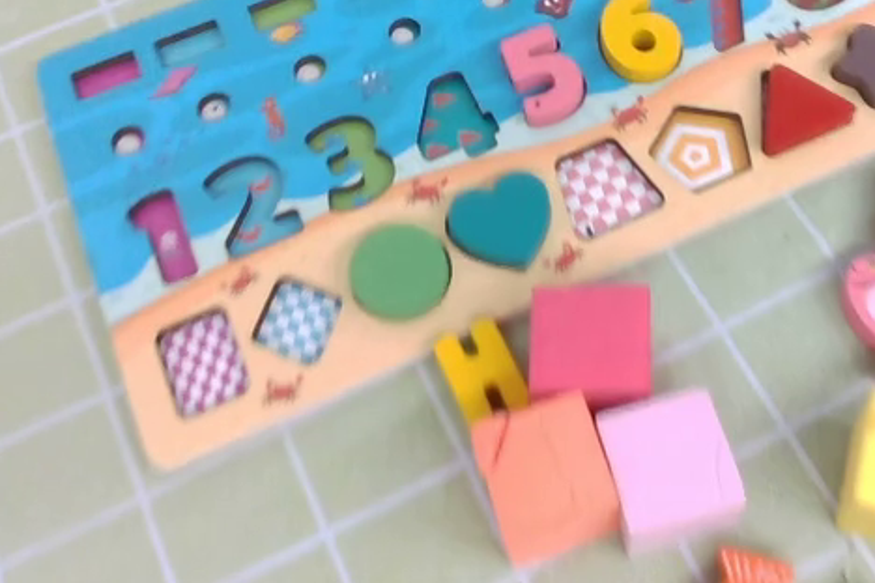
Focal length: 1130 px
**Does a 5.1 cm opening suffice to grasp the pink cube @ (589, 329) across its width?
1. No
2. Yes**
2. Yes

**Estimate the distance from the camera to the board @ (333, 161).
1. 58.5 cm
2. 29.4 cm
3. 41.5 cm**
3. 41.5 cm

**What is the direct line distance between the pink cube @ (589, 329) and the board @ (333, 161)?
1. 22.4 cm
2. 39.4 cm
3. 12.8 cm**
3. 12.8 cm

